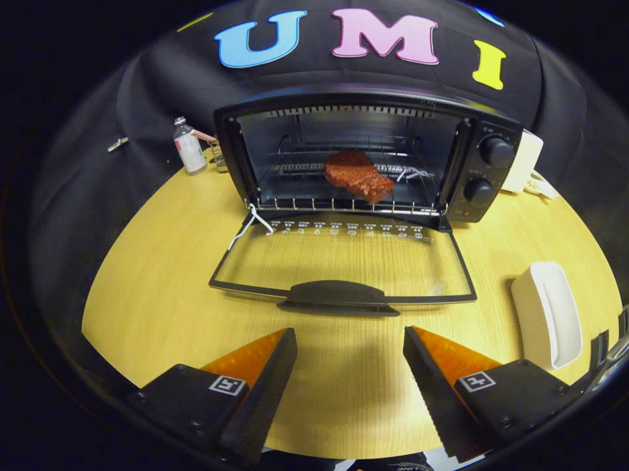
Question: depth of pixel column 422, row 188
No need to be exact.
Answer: 27 cm

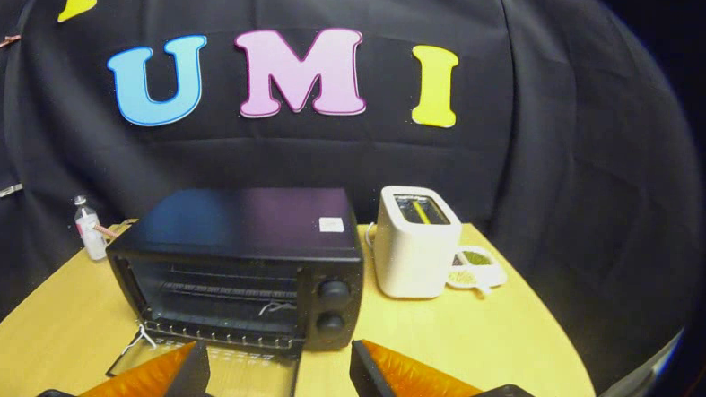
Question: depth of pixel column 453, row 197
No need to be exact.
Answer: 99 cm

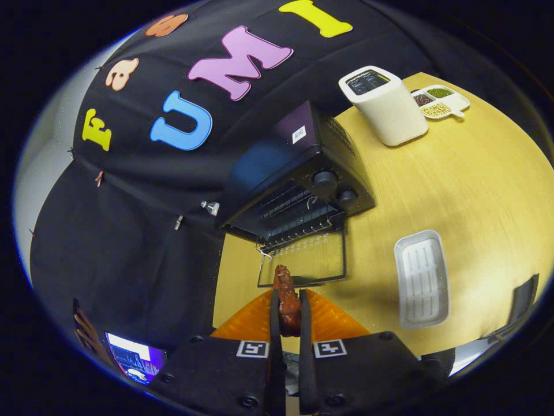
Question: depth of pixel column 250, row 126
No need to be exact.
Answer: 76 cm

